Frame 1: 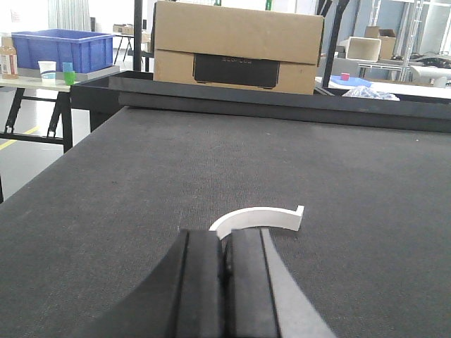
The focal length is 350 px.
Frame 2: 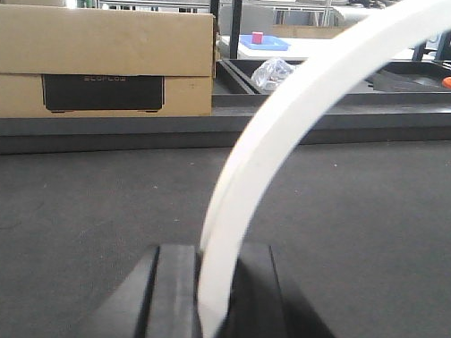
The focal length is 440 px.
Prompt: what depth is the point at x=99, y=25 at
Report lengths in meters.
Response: 0.837 m.

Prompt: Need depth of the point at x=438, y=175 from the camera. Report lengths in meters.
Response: 0.951 m.

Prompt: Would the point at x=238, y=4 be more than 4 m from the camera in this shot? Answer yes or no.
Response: No.

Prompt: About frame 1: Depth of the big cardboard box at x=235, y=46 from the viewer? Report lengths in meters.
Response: 0.957 m.

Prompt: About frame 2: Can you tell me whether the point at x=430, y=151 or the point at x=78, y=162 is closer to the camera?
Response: The point at x=78, y=162.

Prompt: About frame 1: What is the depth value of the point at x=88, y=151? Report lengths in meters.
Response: 0.642 m.

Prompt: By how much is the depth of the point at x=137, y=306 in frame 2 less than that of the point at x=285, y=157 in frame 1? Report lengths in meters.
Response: 0.612 m.

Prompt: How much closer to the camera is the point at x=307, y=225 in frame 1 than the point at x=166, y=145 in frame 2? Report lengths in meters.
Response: 0.507 m.

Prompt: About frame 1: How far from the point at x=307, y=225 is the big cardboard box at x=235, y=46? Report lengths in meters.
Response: 0.644 m.

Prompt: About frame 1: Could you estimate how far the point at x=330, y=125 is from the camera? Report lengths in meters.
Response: 0.982 m.

